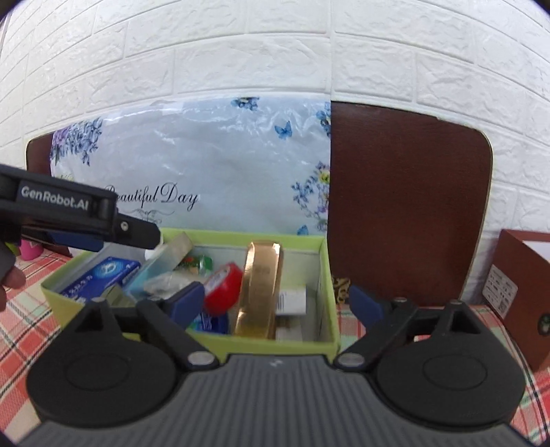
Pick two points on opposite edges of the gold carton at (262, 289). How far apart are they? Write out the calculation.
Real size ≈ 2.6 cm
Edges: (241, 287), (278, 291)
Size in the image = √((278 − 241)² + (291 − 287)²) = 37 px
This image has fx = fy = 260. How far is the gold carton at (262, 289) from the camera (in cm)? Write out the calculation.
Depth = focal length × real size ÷ size in the image = 260 × 2.6 ÷ 37 = 18.3 cm
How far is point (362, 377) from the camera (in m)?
0.050
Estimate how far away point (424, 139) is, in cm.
23.6
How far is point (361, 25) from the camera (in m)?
0.222
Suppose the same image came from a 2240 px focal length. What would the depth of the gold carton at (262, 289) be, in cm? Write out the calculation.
Depth = focal length × real size ÷ size in the image = 2240 × 2.6 ÷ 37 = 157.4 cm
